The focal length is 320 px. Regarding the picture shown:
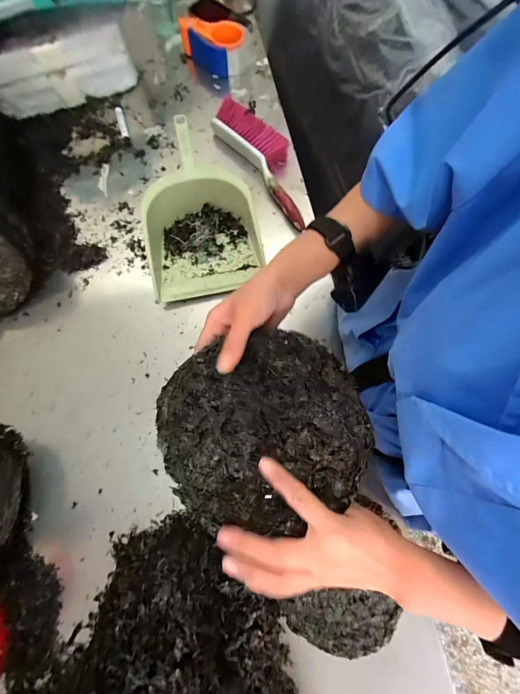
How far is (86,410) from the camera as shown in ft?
1.94

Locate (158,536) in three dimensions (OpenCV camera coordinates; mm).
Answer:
(-169, 316, 525)

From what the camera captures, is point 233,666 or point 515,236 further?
point 233,666

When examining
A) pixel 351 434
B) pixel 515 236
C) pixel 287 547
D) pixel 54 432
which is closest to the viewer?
pixel 515 236

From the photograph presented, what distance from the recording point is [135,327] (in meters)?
0.62

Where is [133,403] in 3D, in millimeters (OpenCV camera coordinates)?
(-238, 107, 592)

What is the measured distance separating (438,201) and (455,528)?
241mm

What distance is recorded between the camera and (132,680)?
0.45 m

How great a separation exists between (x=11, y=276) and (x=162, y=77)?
0.60 metres

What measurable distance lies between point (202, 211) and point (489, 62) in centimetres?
51.6

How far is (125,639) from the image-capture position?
466 millimetres

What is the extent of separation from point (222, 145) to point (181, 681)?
39.10 inches

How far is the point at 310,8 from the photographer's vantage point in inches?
28.03

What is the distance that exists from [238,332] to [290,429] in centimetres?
10.4

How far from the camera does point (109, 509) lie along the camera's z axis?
1.816ft

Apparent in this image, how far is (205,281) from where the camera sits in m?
0.62

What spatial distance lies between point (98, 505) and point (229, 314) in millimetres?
466

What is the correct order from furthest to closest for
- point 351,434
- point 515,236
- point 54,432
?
1. point 54,432
2. point 351,434
3. point 515,236

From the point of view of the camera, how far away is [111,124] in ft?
2.44

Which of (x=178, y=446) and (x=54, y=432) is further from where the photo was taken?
(x=54, y=432)

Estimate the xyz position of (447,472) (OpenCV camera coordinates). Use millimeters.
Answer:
(140, 94, 236)

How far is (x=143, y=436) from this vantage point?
57.5 centimetres
